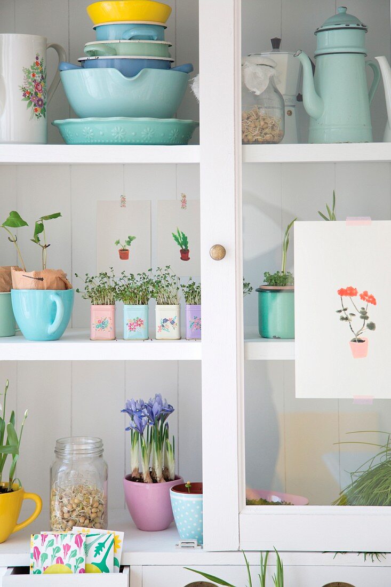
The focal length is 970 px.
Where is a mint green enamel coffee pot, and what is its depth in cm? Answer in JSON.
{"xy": [339, 81], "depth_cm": 173.8}
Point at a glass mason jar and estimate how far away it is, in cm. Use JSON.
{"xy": [78, 484], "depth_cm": 180.9}
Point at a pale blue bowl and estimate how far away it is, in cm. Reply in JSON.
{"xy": [124, 92], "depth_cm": 178.5}
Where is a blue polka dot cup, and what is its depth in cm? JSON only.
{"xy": [188, 510], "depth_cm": 176.7}
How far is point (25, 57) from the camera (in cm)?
180.8
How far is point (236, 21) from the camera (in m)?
1.714
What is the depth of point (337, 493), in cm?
174.9
